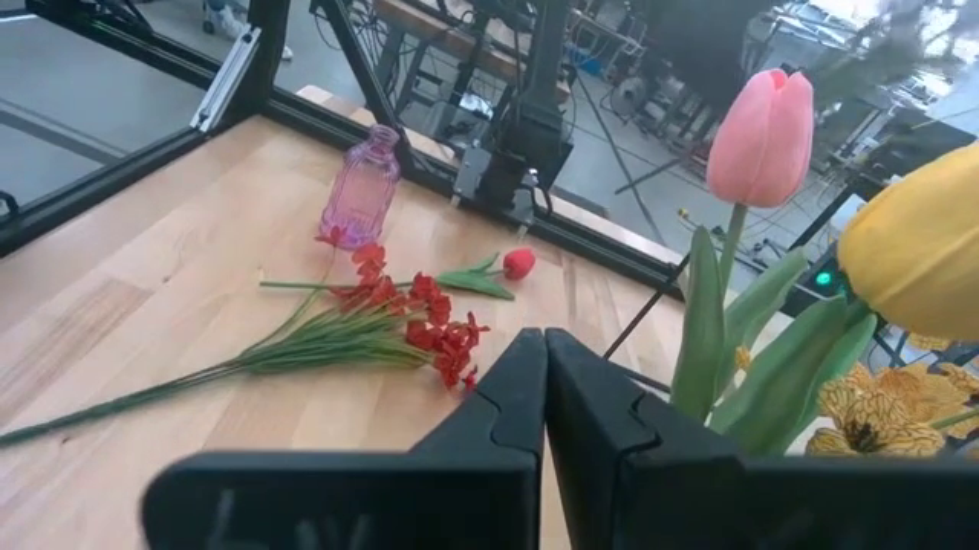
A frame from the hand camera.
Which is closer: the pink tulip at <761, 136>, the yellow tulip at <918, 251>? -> The yellow tulip
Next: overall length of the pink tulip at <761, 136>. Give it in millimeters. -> 48 millimeters
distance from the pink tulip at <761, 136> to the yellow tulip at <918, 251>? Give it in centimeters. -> 7.5 centimeters
